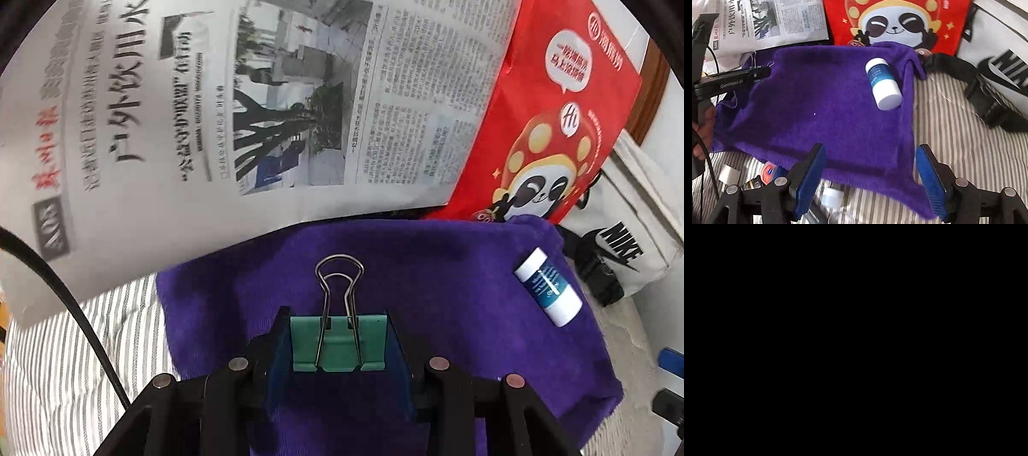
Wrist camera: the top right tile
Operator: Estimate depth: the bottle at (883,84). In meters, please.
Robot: ~0.233 meters
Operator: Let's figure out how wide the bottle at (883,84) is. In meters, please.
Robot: ~0.034 meters
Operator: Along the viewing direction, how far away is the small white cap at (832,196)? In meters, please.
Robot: ~0.167 meters
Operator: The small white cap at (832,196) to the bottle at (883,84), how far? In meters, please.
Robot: ~0.152 meters
